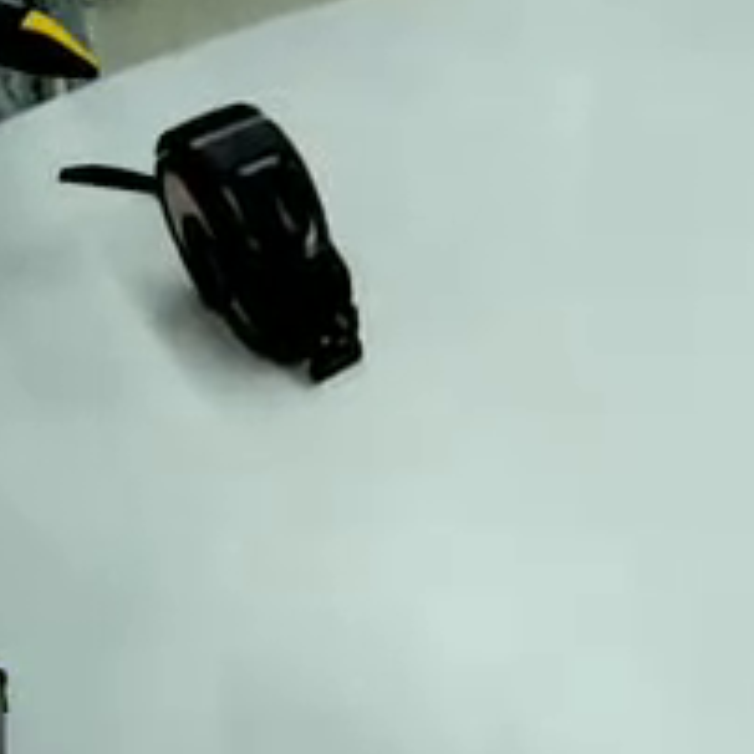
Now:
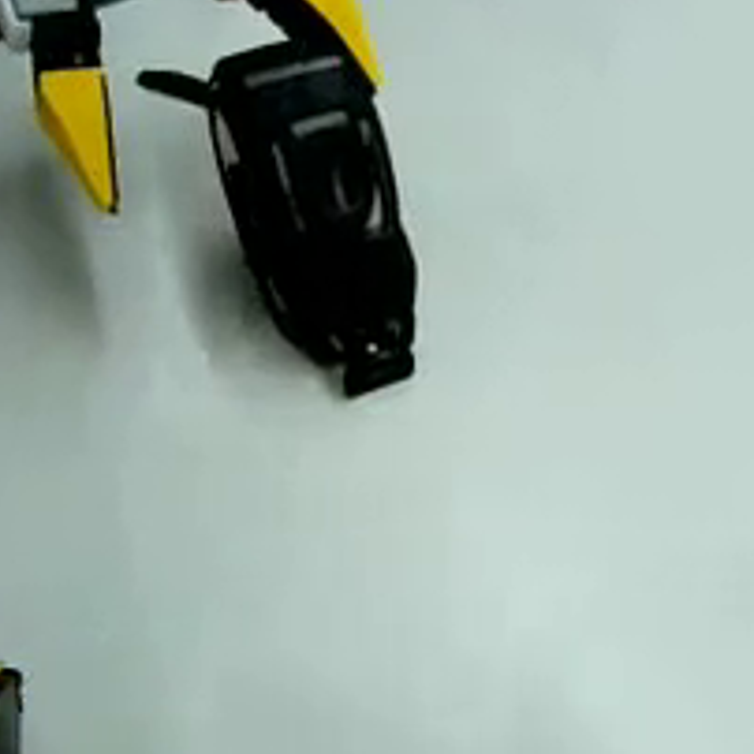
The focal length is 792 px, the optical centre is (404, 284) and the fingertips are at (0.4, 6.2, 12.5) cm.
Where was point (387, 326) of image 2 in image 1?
[335, 321]
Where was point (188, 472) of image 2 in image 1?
[173, 473]
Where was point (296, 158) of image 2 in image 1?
[245, 193]
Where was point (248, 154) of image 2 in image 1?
[203, 198]
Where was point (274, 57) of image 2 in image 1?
[213, 122]
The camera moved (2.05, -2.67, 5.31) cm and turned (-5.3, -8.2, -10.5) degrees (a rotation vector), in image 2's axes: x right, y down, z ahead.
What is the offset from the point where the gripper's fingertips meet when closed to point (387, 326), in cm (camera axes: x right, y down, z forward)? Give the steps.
Same point in image 1: (335, 321)
Lens distortion: small
With the camera's turn undone = (335, 321) rotated by (5.3, 8.2, 10.5) degrees = (449, 245)
Parallax in y = 245 - 326 = -81 px
Pixels from centre = 245 - 284 = -39 px
Depth = (focal length * move down - pixels from centre * move ahead) / parallax = (792 * (-2.67) - (-39) * 5.31) / (-81) = (-2114.64 - (-207.09)) / (-81) = -1907.55 / (-81) = 23.6 cm
Right of the camera = (x - centre x) * depth / focal length = (387 - 404) * 23.6 / 792 = -0.5 cm
Down from the camera = (y - centre y) * depth / focal length = (326 - 284) * 23.6 / 792 = 1.3 cm
Offset = (right, down, depth) - fingertips = (-0.5, 1.3, 23.6) - (0.4, 6.2, 12.5) = (-0.9, -4.9, 11.1) cm
Would the fingertips close on that exact spot? no
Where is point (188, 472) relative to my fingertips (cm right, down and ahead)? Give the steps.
Same point in image 1: (173, 473)
Lens distortion: small
With the camera's turn undone = (173, 473) rotated by (5.3, 8.2, 10.5) degrees = (272, 360)
Parallax in y = 360 - 472 = -112 px
Pixels from centre = 360 - 284 = 76 px
Depth = (focal length * move down - pixels from centre * move ahead) / parallax = (792 * (-2.67) - 76 * 5.31) / (-112) = (-2114.64 - 403.56) / (-112) = -2518.2 / (-112) = 22.5 cm
Right of the camera ~ -6.4 cm
Down from the camera ~ 5.6 cm
Offset = (right, down, depth) - fingertips = (-6.4, 5.6, 22.5) - (0.4, 6.2, 12.5) = (-6.8, -0.6, 10.0) cm
Would the fingertips close on that exact spot? no
